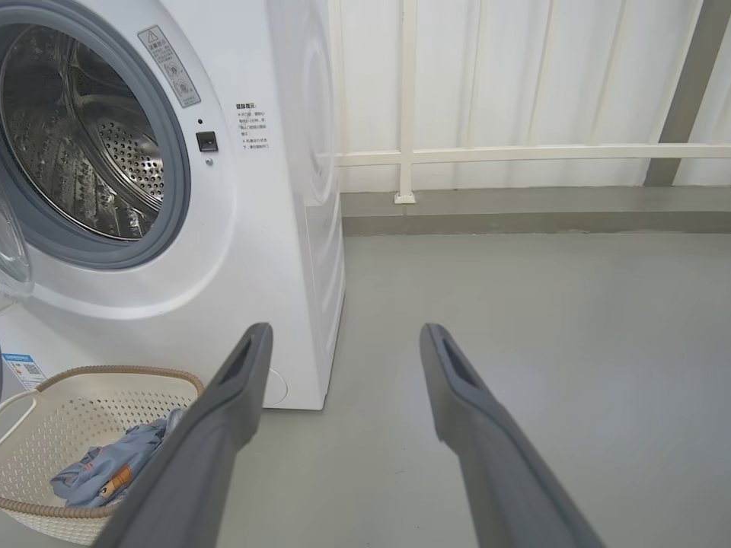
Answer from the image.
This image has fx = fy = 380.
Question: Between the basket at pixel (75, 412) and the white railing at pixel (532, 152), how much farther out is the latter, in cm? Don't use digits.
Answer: Sixty-three centimetres

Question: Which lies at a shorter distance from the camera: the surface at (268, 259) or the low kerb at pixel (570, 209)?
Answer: The surface at (268, 259)

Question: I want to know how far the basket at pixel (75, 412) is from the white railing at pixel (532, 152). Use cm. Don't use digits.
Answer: One hundred thirty centimetres

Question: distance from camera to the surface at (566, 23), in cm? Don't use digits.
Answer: One hundred four centimetres

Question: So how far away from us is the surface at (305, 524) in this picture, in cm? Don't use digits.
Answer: Forty-eight centimetres

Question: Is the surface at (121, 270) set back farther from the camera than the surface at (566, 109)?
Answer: No

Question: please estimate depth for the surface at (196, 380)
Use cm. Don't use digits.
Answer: Fifty-two centimetres

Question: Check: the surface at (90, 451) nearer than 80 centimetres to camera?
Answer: Yes

